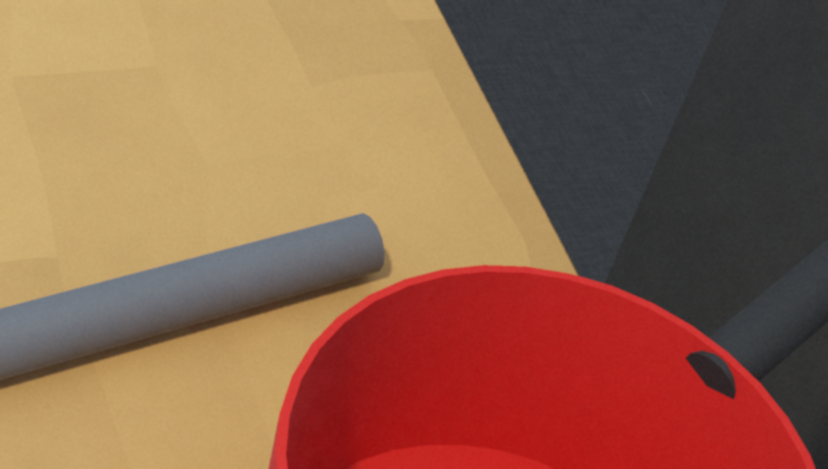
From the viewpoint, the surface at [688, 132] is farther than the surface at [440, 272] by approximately 17.9 inches.
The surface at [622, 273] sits 42.1 inches from the camera.
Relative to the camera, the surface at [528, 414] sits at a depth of 22.7 inches.
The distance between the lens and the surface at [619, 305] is 21.0 inches.
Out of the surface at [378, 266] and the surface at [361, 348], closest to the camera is the surface at [361, 348].
